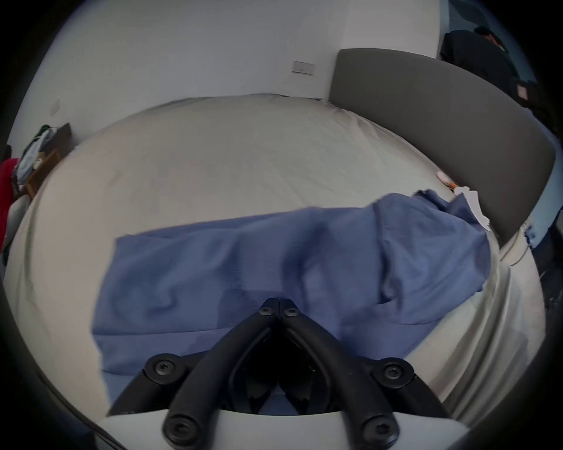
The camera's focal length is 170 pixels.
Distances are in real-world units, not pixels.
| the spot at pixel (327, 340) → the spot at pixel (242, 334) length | 1.5 in |
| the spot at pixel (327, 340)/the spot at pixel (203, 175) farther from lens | The spot at pixel (203, 175) |
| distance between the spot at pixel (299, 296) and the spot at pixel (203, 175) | 8.2 in |
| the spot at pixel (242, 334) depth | 2.6 in |
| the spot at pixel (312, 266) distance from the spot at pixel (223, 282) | 2.9 in |
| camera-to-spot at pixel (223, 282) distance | 4.6 in |
